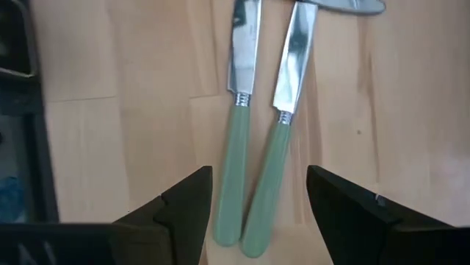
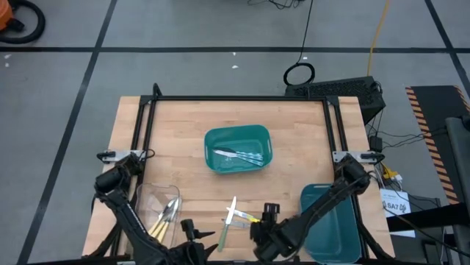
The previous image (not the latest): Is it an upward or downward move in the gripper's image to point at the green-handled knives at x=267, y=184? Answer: down
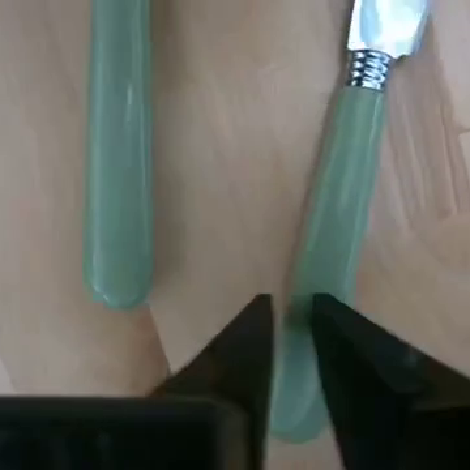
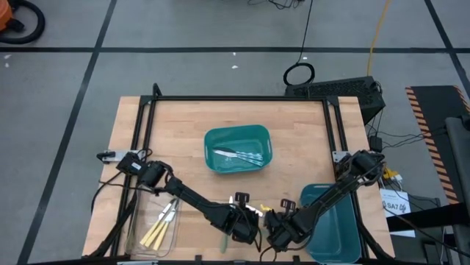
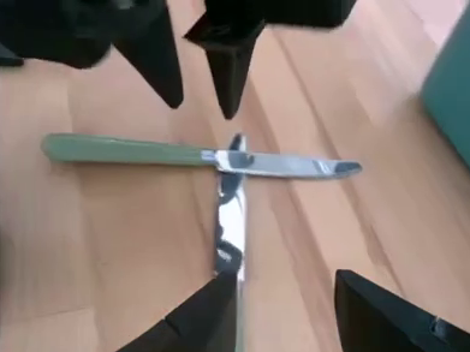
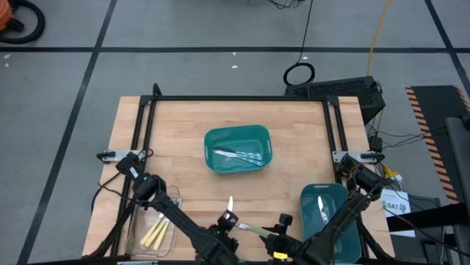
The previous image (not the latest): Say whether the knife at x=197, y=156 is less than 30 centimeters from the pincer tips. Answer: yep
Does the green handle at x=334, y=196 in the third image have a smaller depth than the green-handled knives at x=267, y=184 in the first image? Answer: yep
